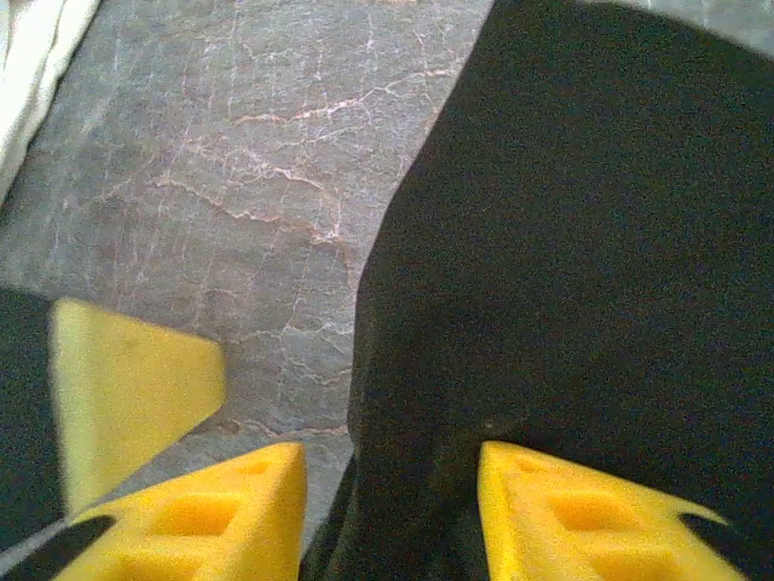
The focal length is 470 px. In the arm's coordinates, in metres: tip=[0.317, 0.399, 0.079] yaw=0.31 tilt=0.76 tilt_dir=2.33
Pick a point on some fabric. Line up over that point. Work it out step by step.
Fabric: pixel (41, 30)
Where the gripper would land: (414, 457)
Offset right in the picture: about -0.212 m
Offset up in the picture: about 0.196 m
Picture right, in the arm's axes = (cos(yaw), sin(yaw)) = (cos(0.31), sin(0.31)) = (0.952, 0.305)
Picture up, in the arm's axes = (-sin(yaw), cos(yaw)) = (-0.305, 0.952)
Move = offset right * picture right + offset up * picture up = -0.212 * (0.952, 0.305) + 0.196 * (-0.305, 0.952) = (-0.262, 0.122) m
Target = tip + move = (0.317, 0.399) + (-0.262, 0.122) = (0.055, 0.521) m
Length of the move = sqrt((-0.262)^2 + 0.122^2) = 0.289 m
Already lined up (within 0.02 m)? 0.289 >= 0.02, so no
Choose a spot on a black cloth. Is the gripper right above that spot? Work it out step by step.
Black cloth: pixel (565, 295)
Where the gripper would land: (414, 457)
Offset right in the picture: about 0.033 m
Offset up in the picture: about 0.037 m
Picture right, in the arm's axes = (cos(yaw), sin(yaw)) = (cos(0.31), sin(0.31)) = (0.952, 0.305)
Picture up, in the arm's axes = (-sin(yaw), cos(yaw)) = (-0.305, 0.952)
Move = offset right * picture right + offset up * picture up = 0.033 * (0.952, 0.305) + 0.037 * (-0.305, 0.952) = (0.020, 0.045) m
Target = tip + move = (0.317, 0.399) + (0.020, 0.045) = (0.337, 0.444) m
Length of the move = sqrt(0.020^2 + 0.045^2) = 0.049 m
Lined up (within 0.02 m)? 0.049 >= 0.02, so no
